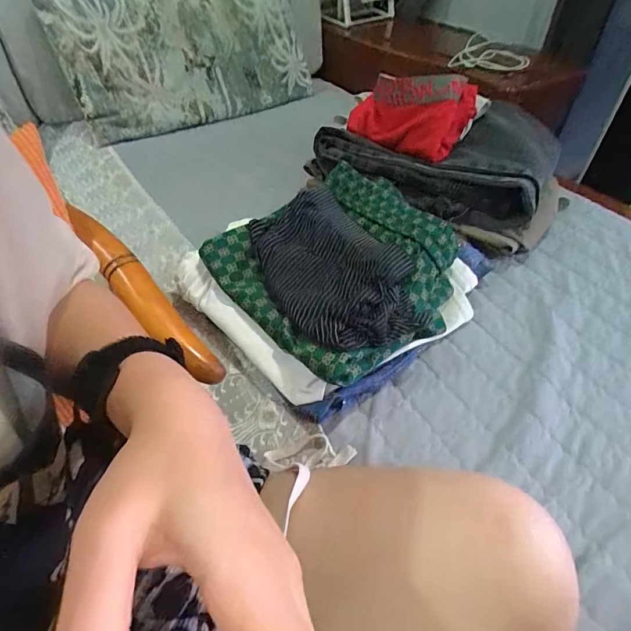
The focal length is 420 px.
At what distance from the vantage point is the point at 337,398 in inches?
17.53

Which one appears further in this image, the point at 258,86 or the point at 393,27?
the point at 393,27

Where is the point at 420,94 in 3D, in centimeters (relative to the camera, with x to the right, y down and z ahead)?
(14.8, -31.1, 59.7)

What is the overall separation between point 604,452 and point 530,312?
19.3cm

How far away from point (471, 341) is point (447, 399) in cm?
9.3

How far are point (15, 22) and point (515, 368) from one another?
1.091 metres

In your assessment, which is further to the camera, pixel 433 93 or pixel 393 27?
pixel 393 27

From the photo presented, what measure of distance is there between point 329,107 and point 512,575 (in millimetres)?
1003

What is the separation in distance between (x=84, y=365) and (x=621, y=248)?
73.1 cm

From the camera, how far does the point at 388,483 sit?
29.3 centimetres

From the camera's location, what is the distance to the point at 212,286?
20.54 inches

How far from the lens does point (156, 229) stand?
2.296 ft

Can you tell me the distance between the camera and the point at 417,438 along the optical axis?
437mm

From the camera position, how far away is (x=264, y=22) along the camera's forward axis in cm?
104.2

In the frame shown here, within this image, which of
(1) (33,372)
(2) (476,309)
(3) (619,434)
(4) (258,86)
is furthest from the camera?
(4) (258,86)

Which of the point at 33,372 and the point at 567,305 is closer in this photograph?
the point at 33,372

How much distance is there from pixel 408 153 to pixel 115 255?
0.453 meters

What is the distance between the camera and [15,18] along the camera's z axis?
2.717 feet

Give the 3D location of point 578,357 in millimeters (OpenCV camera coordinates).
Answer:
(313, 49, 503)

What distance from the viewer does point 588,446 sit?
423 millimetres

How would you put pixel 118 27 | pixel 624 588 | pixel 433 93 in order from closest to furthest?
pixel 624 588 → pixel 433 93 → pixel 118 27

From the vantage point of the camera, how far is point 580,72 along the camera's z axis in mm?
828

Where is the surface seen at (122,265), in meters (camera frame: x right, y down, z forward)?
(-0.206, -0.054, 0.453)
